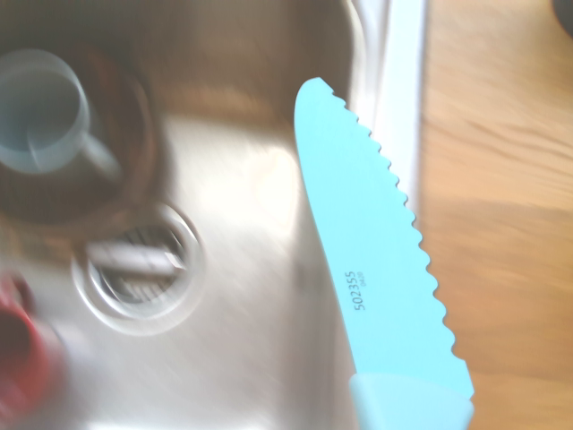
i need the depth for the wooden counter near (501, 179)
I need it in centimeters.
Around 32.8 cm
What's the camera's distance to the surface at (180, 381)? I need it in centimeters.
Around 48.5 cm
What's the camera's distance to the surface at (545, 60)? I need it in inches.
Around 13.5 in
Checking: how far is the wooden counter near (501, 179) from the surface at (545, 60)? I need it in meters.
Around 0.083 m
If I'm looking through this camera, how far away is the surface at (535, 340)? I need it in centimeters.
Around 30.9 cm
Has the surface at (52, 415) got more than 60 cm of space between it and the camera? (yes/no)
No
